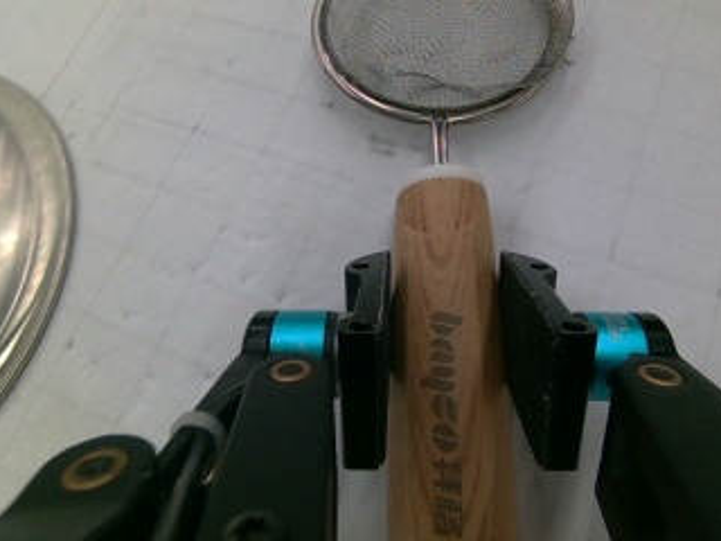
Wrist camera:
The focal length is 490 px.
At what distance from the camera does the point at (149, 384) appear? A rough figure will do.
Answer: 12cm
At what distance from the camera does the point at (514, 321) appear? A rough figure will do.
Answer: 8cm
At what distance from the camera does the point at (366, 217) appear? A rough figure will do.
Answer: 13cm
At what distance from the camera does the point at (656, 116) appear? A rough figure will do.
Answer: 12cm
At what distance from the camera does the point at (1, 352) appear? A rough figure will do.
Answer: 13cm
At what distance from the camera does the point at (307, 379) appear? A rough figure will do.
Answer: 7cm
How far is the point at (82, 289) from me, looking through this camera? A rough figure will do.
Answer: 14cm
